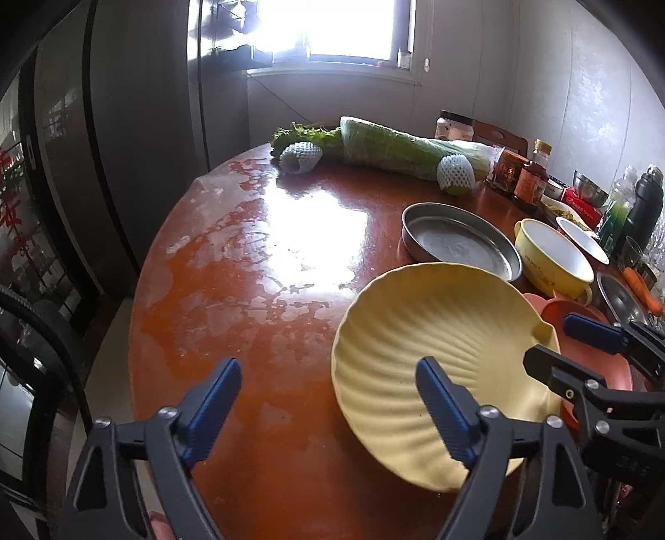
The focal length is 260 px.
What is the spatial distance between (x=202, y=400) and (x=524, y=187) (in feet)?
1.815

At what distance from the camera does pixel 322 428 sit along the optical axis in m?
0.122

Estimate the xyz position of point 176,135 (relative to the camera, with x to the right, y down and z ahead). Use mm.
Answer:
(-489, -495, 591)

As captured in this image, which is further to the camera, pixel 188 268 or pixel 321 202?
pixel 321 202

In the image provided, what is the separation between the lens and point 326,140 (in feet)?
1.232

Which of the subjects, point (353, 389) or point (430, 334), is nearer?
point (353, 389)

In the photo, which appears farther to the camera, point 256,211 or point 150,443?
point 256,211

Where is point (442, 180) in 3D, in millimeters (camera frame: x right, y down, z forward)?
(174, -171, 342)

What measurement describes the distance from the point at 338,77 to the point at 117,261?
56.73 inches

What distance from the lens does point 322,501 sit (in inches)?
3.66

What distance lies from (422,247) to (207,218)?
0.238 meters

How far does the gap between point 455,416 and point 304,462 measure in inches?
3.11

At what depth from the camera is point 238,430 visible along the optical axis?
0.382ft

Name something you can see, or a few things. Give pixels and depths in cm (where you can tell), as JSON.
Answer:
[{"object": "carrot", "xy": [642, 289]}, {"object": "salmon plate", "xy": [587, 360]}, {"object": "pale yellow shell-shaped plate", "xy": [420, 345], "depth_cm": 15.3}]

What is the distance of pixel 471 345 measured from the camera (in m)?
0.150

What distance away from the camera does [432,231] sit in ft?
0.867

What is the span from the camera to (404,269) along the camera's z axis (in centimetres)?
17.1

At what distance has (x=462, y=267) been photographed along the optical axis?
0.168m
